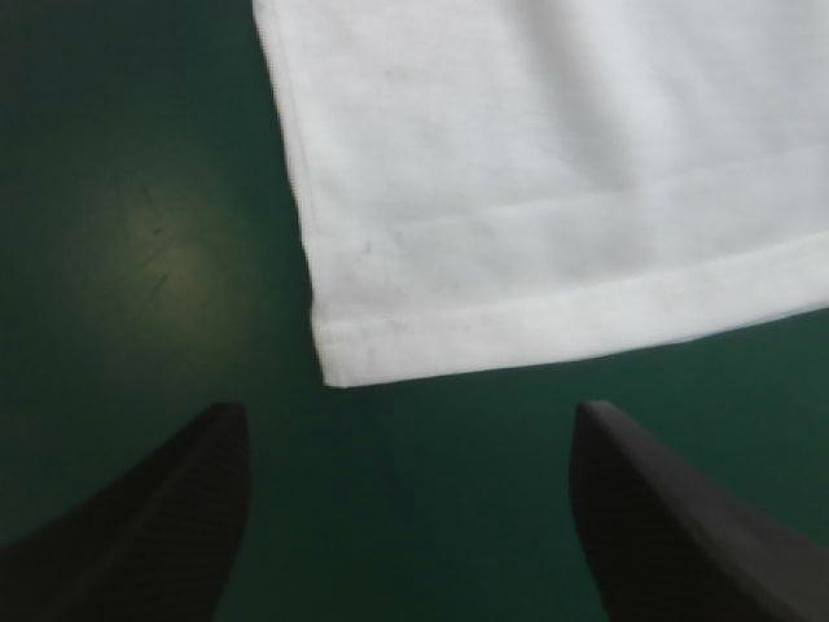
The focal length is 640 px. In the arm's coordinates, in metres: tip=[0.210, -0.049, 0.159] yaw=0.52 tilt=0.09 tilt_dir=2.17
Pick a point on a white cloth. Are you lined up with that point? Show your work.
White cloth: at (534, 180)
Where the gripper would land: (414, 313)
Gap right in the picture ≈ 0.036 m
Gap up in the picture ≈ 0.039 m
Picture right, in the arm's axes = (cos(yaw), sin(yaw)) = (cos(0.52), sin(0.52)) = (0.868, 0.497)
Picture up, in the arm's axes = (-sin(yaw), cos(yaw)) = (-0.497, 0.868)
Move = gap right · picture right + gap up · picture up = 0.036 · (0.868, 0.497) + 0.039 · (-0.497, 0.868) = (0.012, 0.052) m
Goal = tip + move = (0.210, -0.049) + (0.012, 0.052) = (0.222, 0.003) m
Length of the move = √(0.012² + 0.052²) = 0.053 m
Lined up (within 0.02 m)? 0.053 ≥ 0.02, so no
